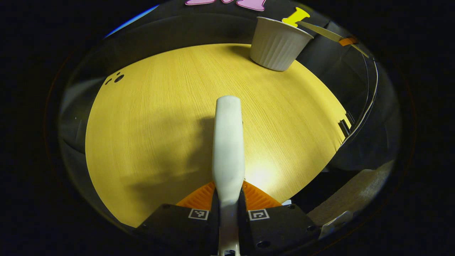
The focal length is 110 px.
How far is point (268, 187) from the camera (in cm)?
17.3
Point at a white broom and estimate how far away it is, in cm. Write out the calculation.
Pixel: (228, 142)
Opposite edges: (212, 175), (244, 175)
Span in the image = 244 - 212 = 32 px
Physical span ≈ 3.3 cm
Depth = focal length * physical span / span in the image = 110 * 3.3 / 32 = 11.3 cm
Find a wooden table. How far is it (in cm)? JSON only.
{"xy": [149, 124], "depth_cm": 19.2}
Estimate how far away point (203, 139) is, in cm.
19.7
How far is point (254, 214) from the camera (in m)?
0.065
